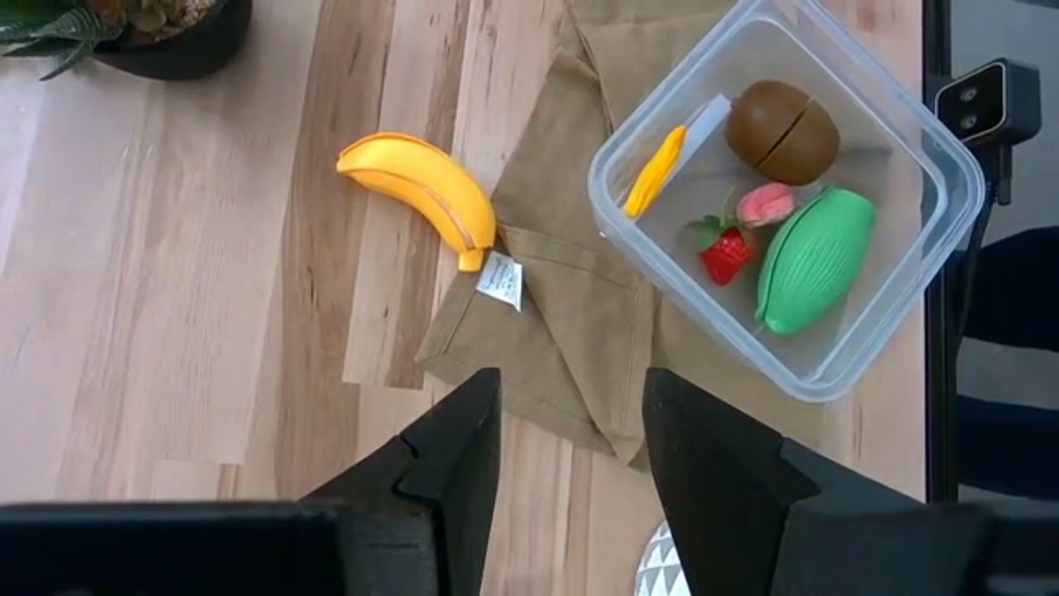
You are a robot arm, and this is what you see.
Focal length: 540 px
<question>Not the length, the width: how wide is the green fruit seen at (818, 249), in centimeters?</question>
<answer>Roughly 4.9 cm</answer>
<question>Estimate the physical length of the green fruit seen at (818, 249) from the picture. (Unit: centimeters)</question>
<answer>Roughly 9.1 cm</answer>
